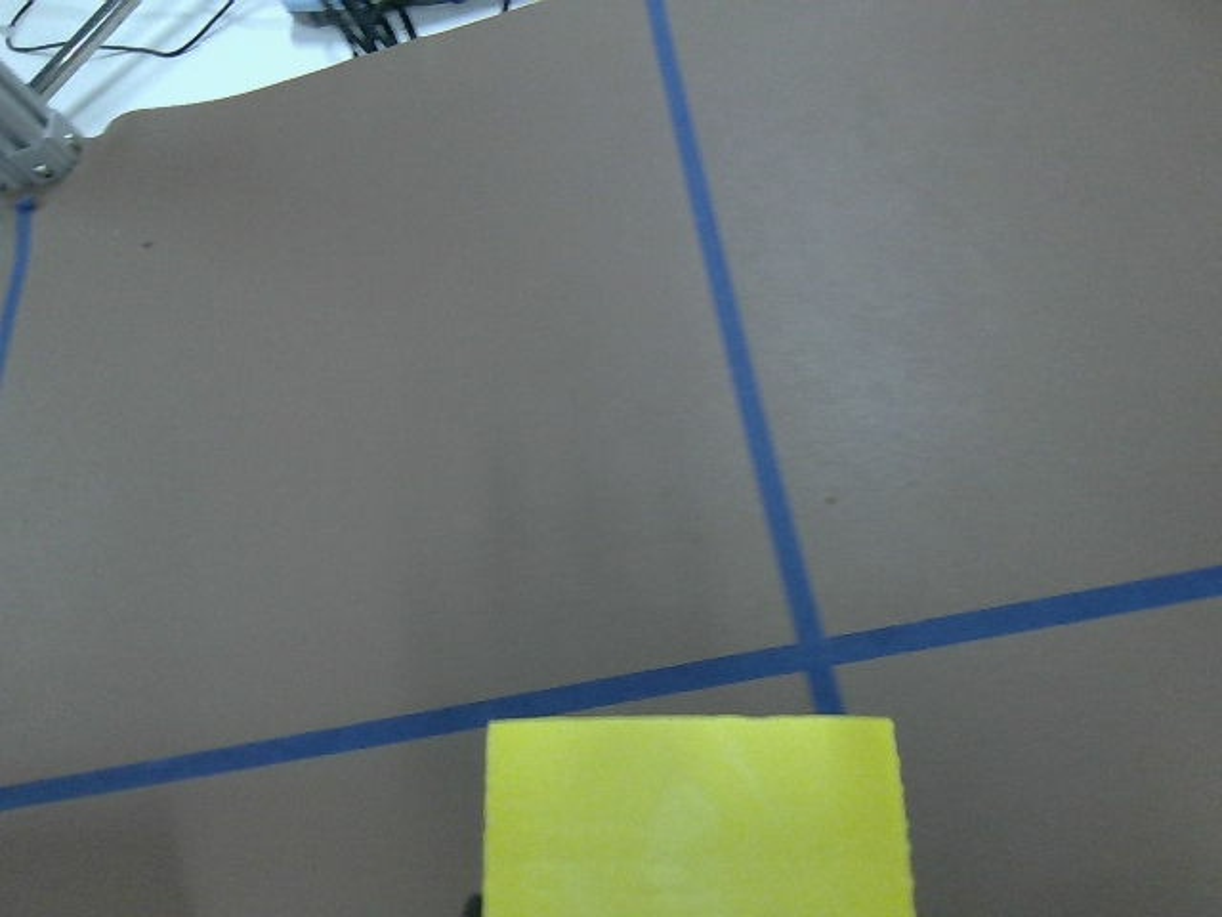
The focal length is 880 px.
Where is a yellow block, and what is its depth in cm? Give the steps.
Location: (816, 807)
Opposite edges: (487, 816), (904, 816)
Size in pixels = 904 − 487 = 417 px
Physical size ≈ 6.0 cm
Distance from the camera = focal length × physical size / size in pixels = 880 × 6.0 / 417 = 12.7 cm
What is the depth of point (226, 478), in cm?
39.6
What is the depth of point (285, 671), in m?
0.348
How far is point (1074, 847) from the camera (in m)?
0.264
